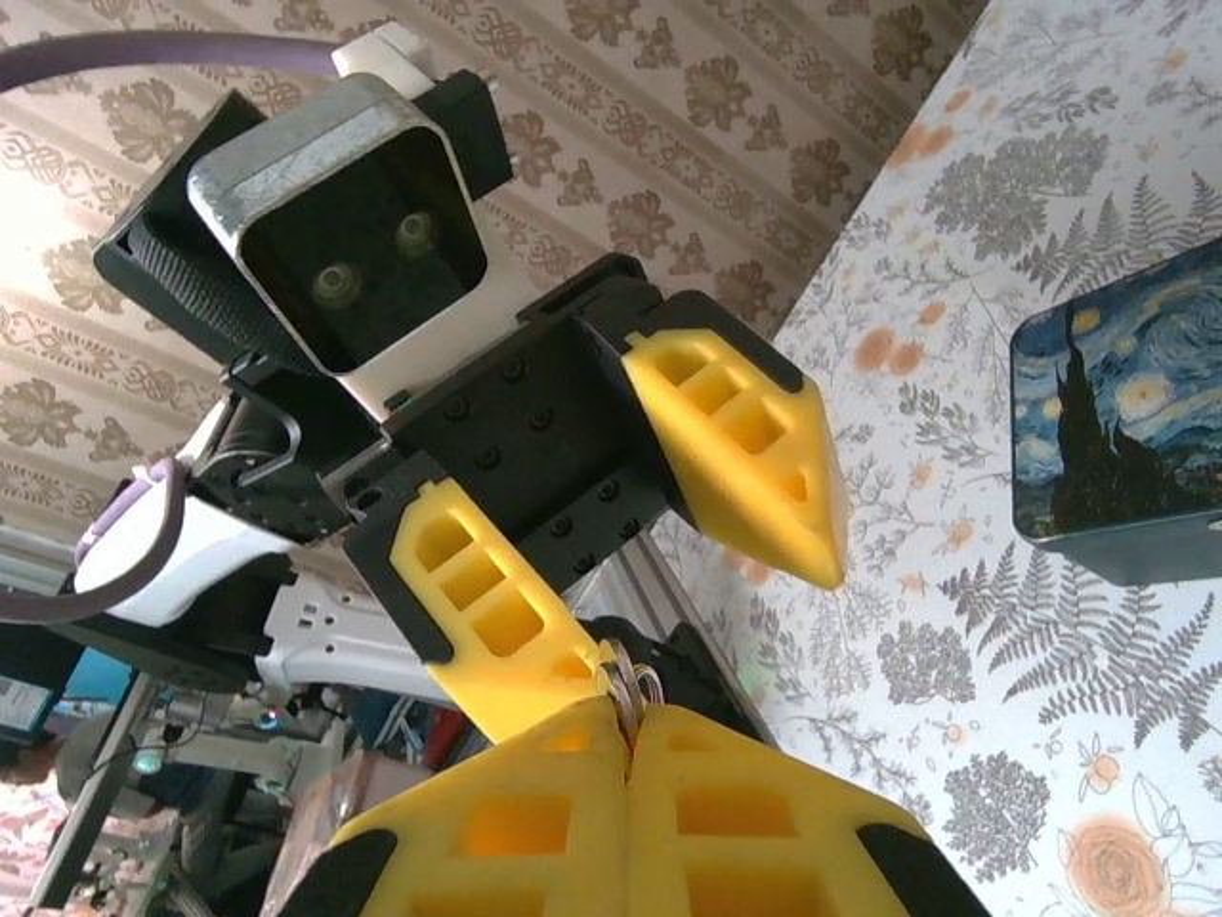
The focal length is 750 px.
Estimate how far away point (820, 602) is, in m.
0.544
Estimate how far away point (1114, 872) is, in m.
0.328
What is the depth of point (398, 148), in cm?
13.5
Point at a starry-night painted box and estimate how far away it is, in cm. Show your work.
Position in the image: (1117, 367)
Edges: (1116, 283), (1116, 581)
Size in the image = 581 - 283 = 298 px
Actual size ≈ 14.4 cm
Depth = focal length * actual size / size in the image = 750 * 14.4 / 298 = 36.2 cm
